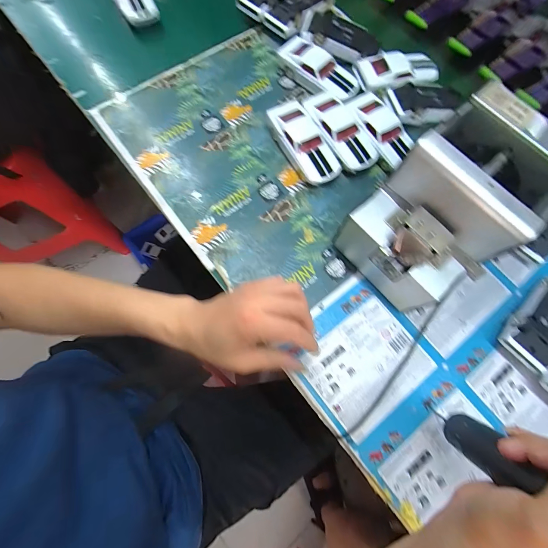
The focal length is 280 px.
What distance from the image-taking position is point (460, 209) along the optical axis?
0.26 metres

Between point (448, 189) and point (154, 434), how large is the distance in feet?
1.51

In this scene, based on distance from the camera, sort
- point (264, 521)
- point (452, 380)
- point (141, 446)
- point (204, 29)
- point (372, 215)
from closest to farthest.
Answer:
point (372, 215)
point (452, 380)
point (141, 446)
point (204, 29)
point (264, 521)

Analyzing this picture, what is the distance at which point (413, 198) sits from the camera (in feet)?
0.94

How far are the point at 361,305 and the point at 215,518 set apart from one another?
1.216 ft

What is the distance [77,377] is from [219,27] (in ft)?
2.26

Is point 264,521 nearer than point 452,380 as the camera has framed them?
No

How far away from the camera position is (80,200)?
0.86 metres

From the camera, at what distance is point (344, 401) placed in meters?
0.32

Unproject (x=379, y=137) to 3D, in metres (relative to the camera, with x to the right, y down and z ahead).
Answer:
(0.144, -0.187, 0.381)

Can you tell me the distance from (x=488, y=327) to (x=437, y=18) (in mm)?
524

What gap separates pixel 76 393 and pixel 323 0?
2.249 ft

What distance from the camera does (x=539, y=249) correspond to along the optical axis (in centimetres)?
35.4

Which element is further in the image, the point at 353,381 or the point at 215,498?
the point at 215,498

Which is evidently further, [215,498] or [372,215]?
[215,498]

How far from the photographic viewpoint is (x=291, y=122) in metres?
0.38

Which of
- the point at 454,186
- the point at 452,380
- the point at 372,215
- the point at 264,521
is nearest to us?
the point at 454,186

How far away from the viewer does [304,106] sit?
0.39 meters

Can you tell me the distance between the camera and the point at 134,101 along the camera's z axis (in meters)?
0.42

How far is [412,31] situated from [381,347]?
572 millimetres

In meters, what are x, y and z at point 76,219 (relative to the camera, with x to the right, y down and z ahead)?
(-0.617, -0.169, 0.871)

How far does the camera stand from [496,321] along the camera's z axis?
346mm

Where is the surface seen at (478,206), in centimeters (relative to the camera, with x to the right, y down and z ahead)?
(17.7, -5.9, 24.1)
